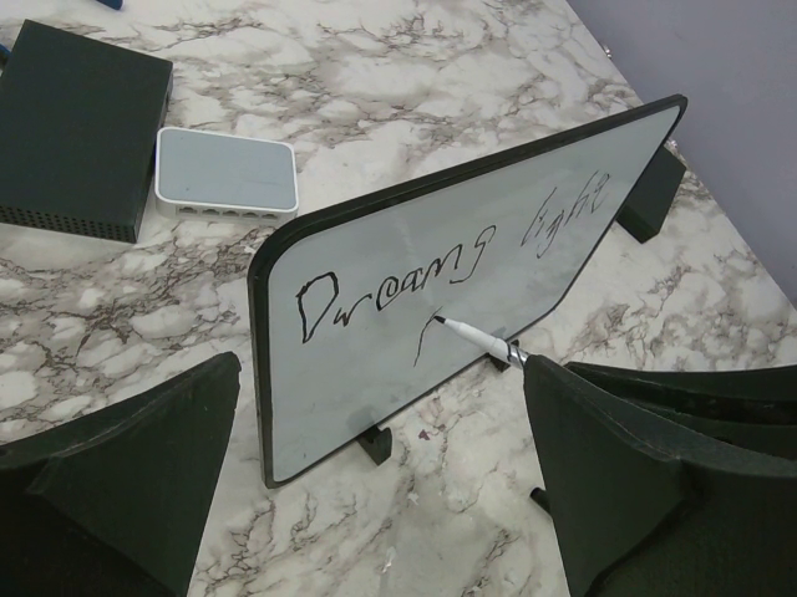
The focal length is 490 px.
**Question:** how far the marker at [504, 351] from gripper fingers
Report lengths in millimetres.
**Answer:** Something like 125 millimetres.

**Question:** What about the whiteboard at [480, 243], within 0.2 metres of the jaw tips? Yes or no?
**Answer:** Yes

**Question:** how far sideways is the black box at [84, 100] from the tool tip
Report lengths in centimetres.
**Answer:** Should be 22.1 centimetres to the left.

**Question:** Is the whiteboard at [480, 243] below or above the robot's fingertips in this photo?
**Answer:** In the photo, the whiteboard at [480, 243] is above the robot's fingertips.

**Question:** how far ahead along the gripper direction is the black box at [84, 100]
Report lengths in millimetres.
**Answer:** About 253 millimetres, forward only.

